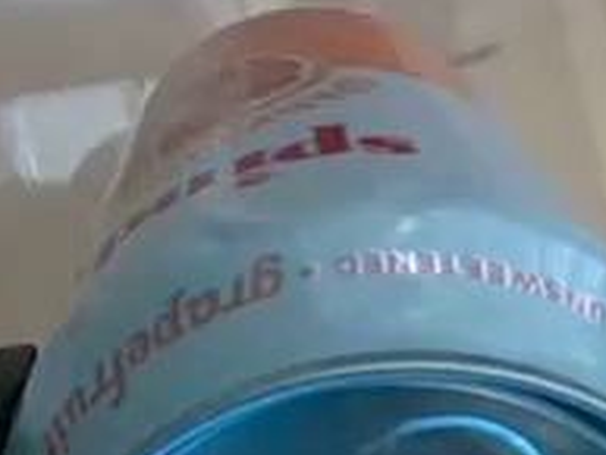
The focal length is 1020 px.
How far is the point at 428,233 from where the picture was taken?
8.1 centimetres

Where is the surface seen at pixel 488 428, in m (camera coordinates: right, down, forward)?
(0.014, 0.015, 0.077)

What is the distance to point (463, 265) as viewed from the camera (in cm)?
7.9

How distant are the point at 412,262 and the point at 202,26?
21.6cm

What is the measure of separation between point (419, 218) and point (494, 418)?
0.055 ft

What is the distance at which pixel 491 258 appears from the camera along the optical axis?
80 millimetres

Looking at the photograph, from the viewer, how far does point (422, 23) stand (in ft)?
0.988

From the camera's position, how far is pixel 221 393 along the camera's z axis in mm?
71

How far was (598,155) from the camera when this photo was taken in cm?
31.6

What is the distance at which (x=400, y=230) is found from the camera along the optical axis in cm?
8.1

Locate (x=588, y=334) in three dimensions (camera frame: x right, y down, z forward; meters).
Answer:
(0.022, 0.008, 0.079)

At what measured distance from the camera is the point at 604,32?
0.317 metres

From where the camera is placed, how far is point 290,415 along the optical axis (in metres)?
0.075

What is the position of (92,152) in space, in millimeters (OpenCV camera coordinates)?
(-57, -20, 276)
